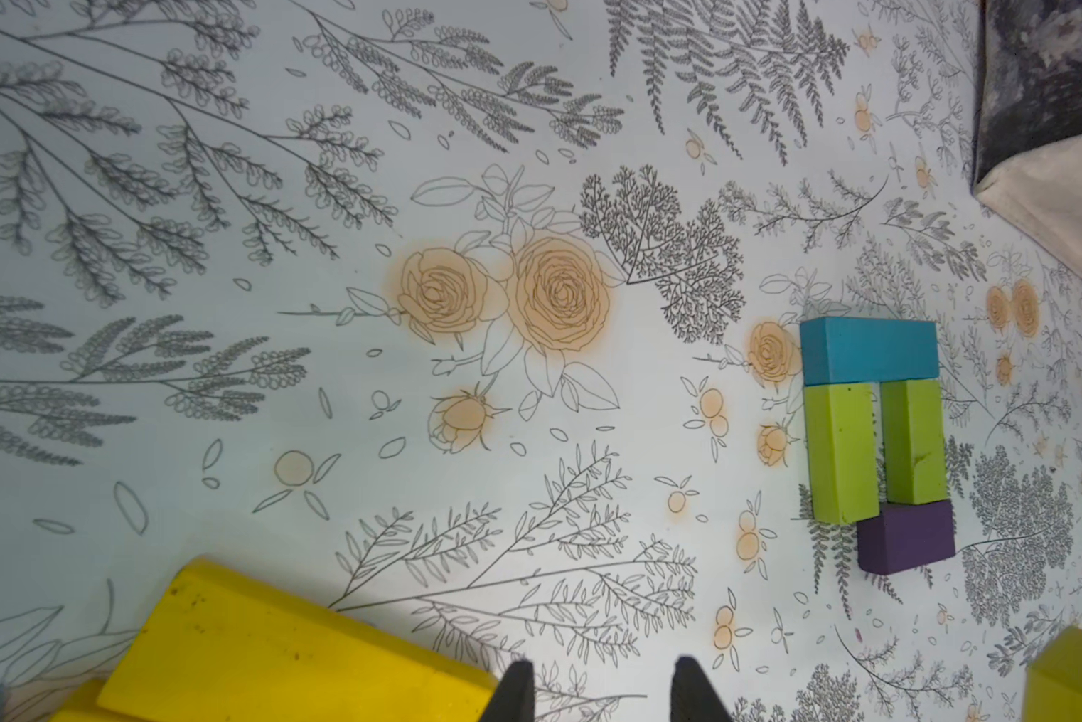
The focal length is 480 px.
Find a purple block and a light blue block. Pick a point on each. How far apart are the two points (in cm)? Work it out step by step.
Purple block: at (908, 535), depth ≈ 23.8 cm
Light blue block: at (852, 348), depth ≈ 22.6 cm
Gap in the image plane ≈ 9.2 cm
Depth gap = 23.8 - 22.6 = 1.2 cm
Distance = √(gap in the image plane² + depth gap²) = √(9.2² + 1.2²) = 9.3 cm
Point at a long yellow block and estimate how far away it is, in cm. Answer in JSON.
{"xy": [254, 669], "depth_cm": 11.6}
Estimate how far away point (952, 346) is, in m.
0.293
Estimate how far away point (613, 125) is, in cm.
18.7
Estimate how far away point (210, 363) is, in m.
0.126
